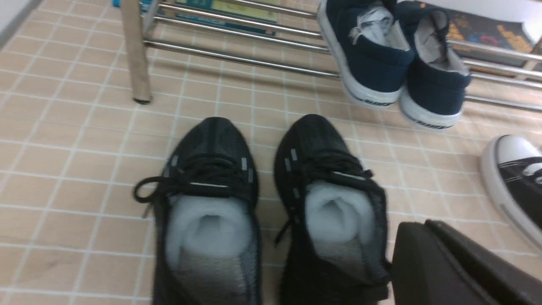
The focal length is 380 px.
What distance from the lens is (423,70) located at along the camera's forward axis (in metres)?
0.413

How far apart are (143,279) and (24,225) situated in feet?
0.395

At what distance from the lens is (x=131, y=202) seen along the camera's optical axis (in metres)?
0.381

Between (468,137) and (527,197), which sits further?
(468,137)

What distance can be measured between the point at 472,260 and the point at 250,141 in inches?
15.40

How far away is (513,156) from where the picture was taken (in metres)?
0.475

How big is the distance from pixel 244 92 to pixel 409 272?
0.463m

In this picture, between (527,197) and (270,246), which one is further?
(527,197)

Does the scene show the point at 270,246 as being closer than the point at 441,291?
No

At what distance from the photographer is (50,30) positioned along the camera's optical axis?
1.809 feet

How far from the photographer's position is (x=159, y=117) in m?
0.471

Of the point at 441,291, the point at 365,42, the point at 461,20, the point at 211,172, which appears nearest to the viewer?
the point at 441,291

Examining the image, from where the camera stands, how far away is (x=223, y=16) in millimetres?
623

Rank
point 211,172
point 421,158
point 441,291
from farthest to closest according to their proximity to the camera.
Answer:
point 421,158
point 211,172
point 441,291

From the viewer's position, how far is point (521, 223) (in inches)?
16.95

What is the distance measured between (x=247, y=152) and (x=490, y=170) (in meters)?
0.308

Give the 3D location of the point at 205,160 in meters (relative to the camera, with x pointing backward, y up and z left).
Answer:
(-0.331, -0.003, 0.059)

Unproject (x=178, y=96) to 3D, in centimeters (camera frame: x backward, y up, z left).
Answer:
(-50.6, 8.1, 12.4)

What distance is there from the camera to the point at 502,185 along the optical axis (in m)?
0.455

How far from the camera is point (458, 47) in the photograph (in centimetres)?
67.2

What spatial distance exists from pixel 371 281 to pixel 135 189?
9.70 inches

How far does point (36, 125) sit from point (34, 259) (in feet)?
0.555

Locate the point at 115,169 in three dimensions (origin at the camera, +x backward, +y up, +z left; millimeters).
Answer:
(-406, -13, 166)
